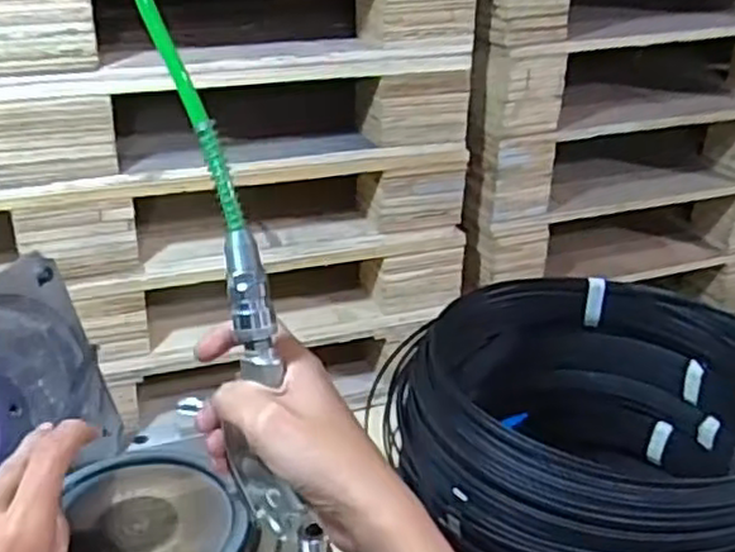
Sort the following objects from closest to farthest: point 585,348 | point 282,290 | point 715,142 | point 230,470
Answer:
point 230,470
point 585,348
point 282,290
point 715,142

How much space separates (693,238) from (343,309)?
0.61 meters

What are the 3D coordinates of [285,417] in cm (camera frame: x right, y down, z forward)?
(-4.1, 7.1, 39.4)

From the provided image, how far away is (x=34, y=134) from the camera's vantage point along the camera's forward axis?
2.872ft

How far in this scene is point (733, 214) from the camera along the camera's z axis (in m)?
1.31

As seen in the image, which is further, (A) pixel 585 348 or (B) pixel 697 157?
(B) pixel 697 157

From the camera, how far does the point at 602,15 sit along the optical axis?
137.9cm

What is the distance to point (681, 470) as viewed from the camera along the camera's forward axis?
76.7 cm

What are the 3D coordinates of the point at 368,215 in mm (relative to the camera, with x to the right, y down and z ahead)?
(0, -81, 1094)

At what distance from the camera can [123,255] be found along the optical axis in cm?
96.6

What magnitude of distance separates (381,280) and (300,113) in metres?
0.26

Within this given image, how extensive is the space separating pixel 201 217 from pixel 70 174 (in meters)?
0.24

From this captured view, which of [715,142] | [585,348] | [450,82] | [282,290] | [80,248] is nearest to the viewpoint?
[585,348]

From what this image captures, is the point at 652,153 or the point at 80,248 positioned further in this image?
the point at 652,153

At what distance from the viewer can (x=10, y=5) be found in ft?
2.66

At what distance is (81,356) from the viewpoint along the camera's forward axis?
581 mm

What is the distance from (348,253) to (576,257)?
438mm

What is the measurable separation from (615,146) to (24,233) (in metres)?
0.95

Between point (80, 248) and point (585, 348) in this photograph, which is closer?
point (585, 348)

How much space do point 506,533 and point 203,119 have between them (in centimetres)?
34.3

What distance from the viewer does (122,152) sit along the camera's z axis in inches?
36.36

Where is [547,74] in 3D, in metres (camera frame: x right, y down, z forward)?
(0.230, -0.259, 1.060)

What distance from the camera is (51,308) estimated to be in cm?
55.9
